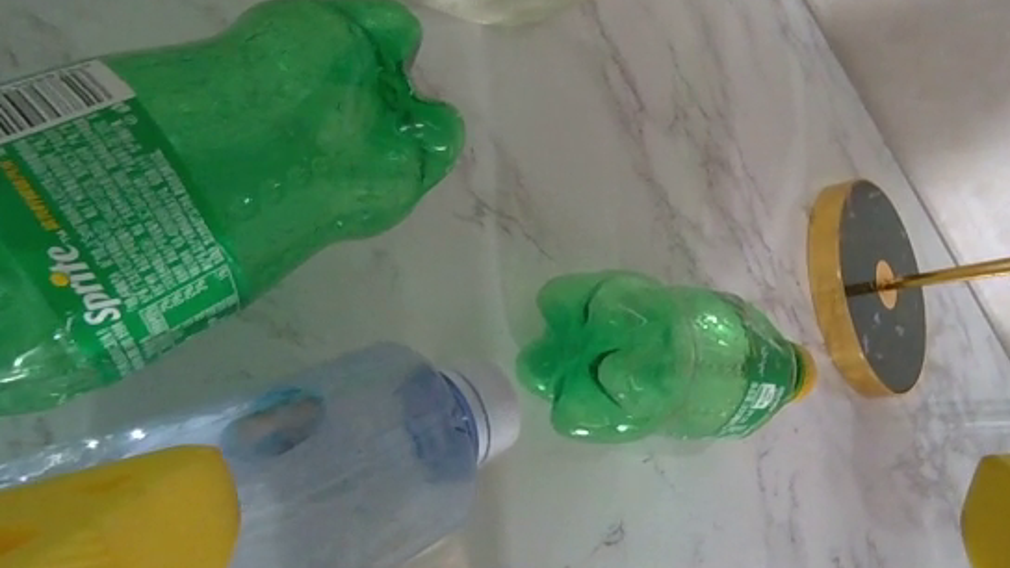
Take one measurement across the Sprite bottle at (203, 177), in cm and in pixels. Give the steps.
True size ~ 5.5 cm
Edges: (165, 50), (243, 307)
Apparent size = sqrt((243 - 165)**2 + (307 - 50)**2) = 269 px
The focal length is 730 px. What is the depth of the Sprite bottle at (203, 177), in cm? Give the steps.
Depth = focal length * true size / apparent size = 730 * 5.5 / 269 = 14.9 cm
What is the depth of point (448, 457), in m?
0.192
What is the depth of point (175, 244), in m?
0.136
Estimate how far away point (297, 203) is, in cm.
15.8
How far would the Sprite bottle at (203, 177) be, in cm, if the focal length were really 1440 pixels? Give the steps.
Depth = focal length * true size / apparent size = 1440 * 5.5 / 269 = 29.4 cm
